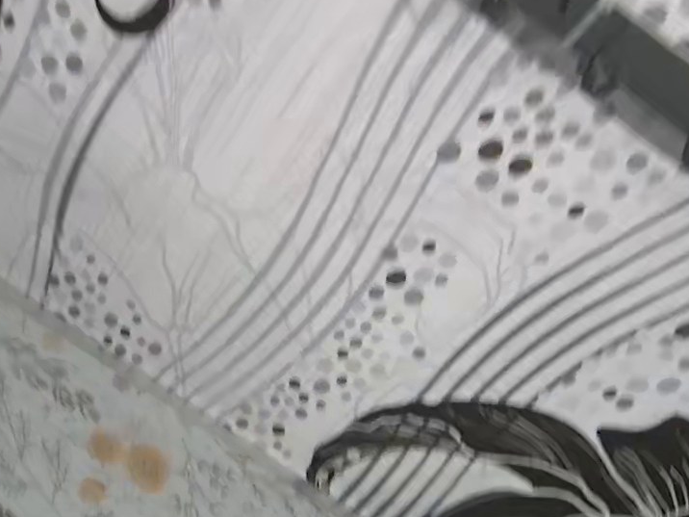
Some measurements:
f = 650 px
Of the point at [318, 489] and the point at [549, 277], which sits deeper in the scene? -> The point at [318, 489].
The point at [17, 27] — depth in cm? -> 44.1 centimetres.
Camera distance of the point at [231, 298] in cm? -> 55.6 centimetres.
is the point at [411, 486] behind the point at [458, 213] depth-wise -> Yes.
